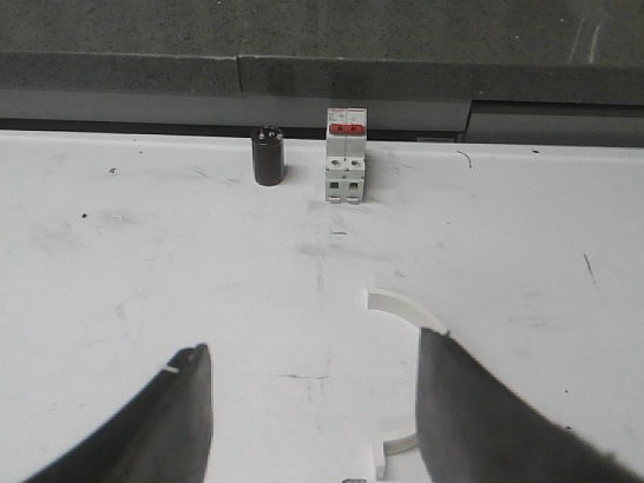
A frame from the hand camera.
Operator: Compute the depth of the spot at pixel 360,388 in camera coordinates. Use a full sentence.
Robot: The spot at pixel 360,388 has a depth from the camera of 411mm.
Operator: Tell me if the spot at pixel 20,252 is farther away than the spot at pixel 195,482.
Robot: yep
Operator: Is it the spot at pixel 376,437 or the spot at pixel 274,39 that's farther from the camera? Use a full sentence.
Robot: From the camera's viewpoint, the farther of the spot at pixel 376,437 and the spot at pixel 274,39 is the spot at pixel 274,39.
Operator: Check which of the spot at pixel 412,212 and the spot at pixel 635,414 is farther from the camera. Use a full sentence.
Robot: In this photo, of the spot at pixel 412,212 and the spot at pixel 635,414, the more distant one is the spot at pixel 412,212.
